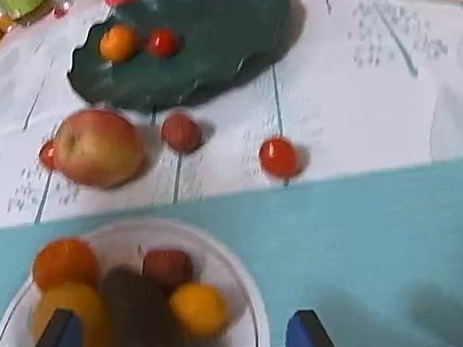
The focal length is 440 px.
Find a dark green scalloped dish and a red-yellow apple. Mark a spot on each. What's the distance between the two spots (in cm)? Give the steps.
Dark green scalloped dish: pixel (228, 16), depth ~ 44.2 cm
Red-yellow apple: pixel (95, 144), depth ~ 31.6 cm
Offset in the image plane ~ 19.1 cm
Depth offset = 44.2 - 31.6 = 12.6 cm
Distance = sqrt(offset in the image plane**2 + depth offset**2) = sqrt(19.1**2 + 12.6**2) = 22.9 cm
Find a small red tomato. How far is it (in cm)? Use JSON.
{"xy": [276, 153], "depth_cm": 28.3}
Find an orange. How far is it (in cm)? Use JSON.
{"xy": [67, 258], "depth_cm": 28.4}
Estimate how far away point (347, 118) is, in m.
0.31
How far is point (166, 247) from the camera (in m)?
0.27
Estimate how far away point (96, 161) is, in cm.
32.0
